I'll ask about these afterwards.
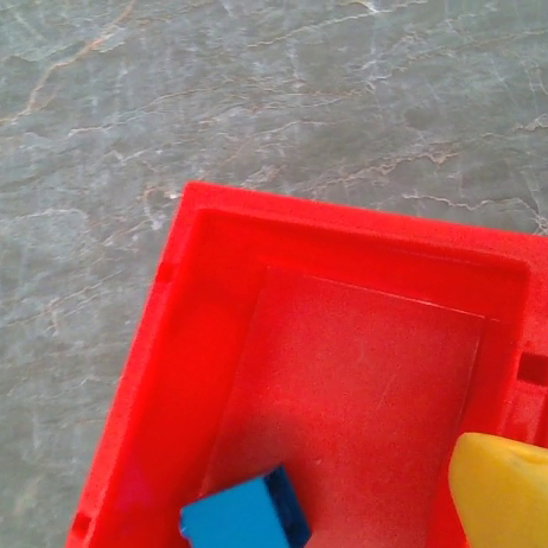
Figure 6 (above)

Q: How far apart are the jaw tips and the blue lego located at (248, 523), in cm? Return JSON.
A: {"value_cm": 10.1}
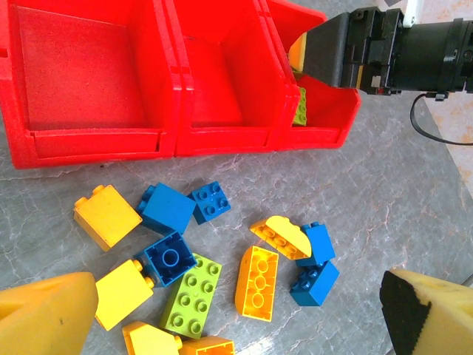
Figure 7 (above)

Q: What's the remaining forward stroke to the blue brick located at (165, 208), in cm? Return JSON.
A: {"value_cm": 14.0}
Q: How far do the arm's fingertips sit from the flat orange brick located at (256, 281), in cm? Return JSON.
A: {"value_cm": 20.1}
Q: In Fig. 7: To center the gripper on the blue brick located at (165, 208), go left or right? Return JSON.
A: {"value": "left"}
